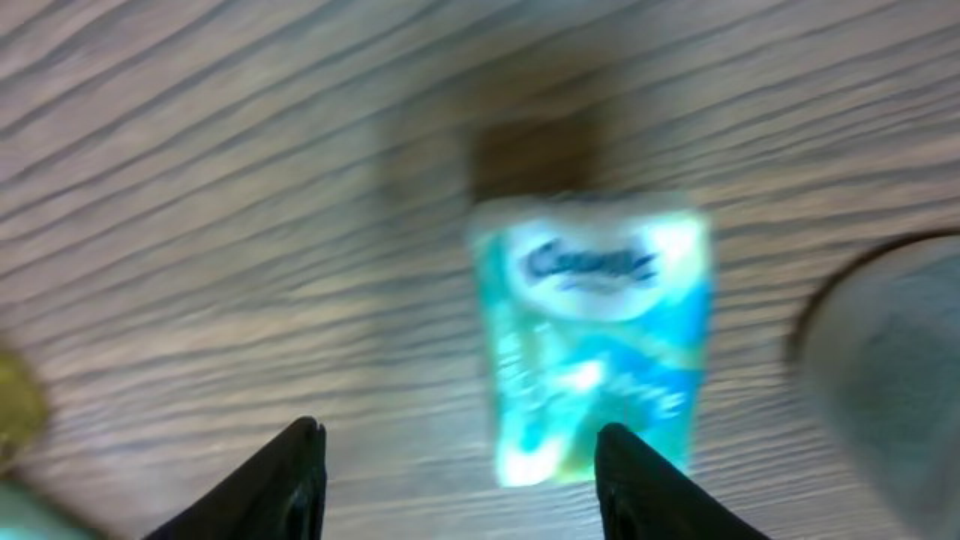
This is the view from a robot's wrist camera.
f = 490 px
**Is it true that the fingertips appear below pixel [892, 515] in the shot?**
No.

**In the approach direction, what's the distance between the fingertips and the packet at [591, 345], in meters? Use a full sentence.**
The gripper's remaining advance to be level with the packet at [591, 345] is 0.020 meters.

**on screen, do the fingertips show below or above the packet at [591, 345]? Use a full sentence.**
The fingertips appear below the packet at [591, 345] in the shot.

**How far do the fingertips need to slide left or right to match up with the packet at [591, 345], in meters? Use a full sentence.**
Relative to the jaws, the side-to-side position of the packet at [591, 345] is 0.026 meters to the right.

